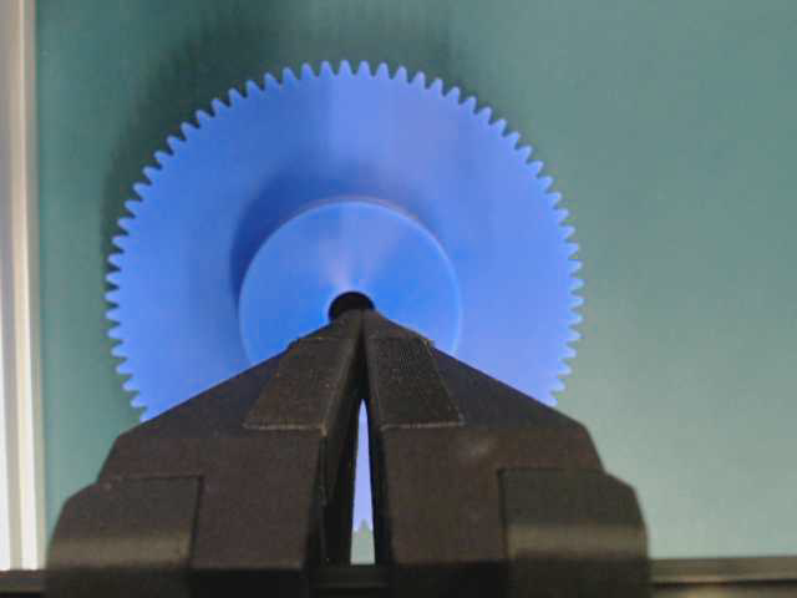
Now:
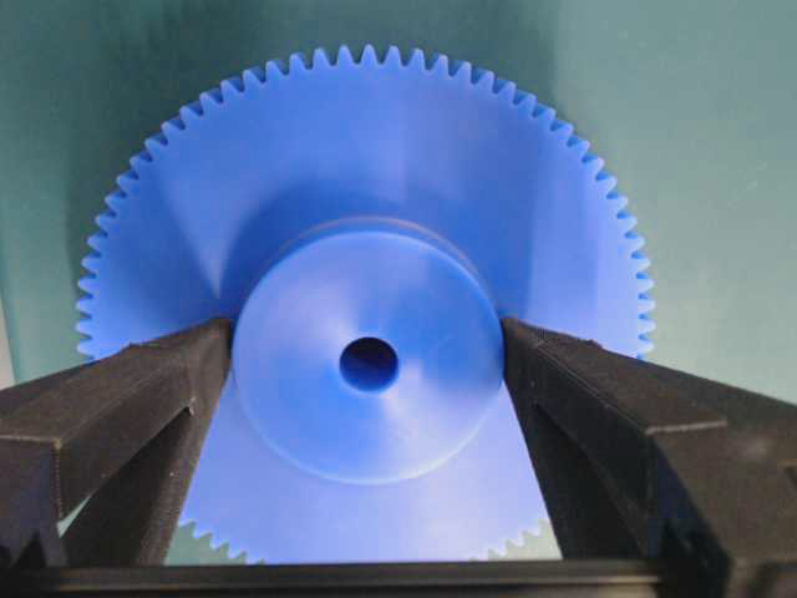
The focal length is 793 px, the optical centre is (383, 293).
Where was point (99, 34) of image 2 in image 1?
[146, 43]
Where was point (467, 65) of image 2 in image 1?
[439, 81]
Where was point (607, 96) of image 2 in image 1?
[545, 112]
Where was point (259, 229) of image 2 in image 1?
[268, 198]
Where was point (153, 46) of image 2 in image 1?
[190, 55]
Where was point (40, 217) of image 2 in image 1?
[82, 189]
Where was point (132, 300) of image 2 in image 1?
[158, 254]
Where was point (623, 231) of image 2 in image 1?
[558, 212]
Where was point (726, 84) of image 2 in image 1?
[637, 107]
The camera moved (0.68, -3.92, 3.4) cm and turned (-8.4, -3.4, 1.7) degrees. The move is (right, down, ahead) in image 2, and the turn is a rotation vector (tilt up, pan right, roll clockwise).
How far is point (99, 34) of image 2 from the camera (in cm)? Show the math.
Same point in image 1: (146, 43)
Lens distortion: small
Without the rotation = (146, 43) rotated by (8.4, 3.4, -1.7) degrees = (175, -80)
Disparity in y = -80 - 34 = -114 px
Pixels from centre = -80 - 293 = -373 px
Depth = (focal length * move down - pixels from centre * move ahead) / disparity = (793 * (-3.92) - (-373) * 3.4) / (-114) = (-3108.56 - (-1268.2)) / (-114) = -1840.36 / (-114) = 16.1 cm
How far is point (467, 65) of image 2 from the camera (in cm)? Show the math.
Same point in image 1: (439, 81)
Lens distortion: small
Without the rotation = (439, 81) rotated by (8.4, 3.4, -1.7) degrees = (482, -54)
Disparity in y = -54 - 65 = -119 px
Pixels from centre = -54 - 293 = -347 px
Depth = (focal length * move down - pixels from centre * move ahead) / disparity = (793 * (-3.92) - (-347) * 3.4) / (-119) = (-3108.56 - (-1179.8)) / (-119) = -1928.76 / (-119) = 16.2 cm
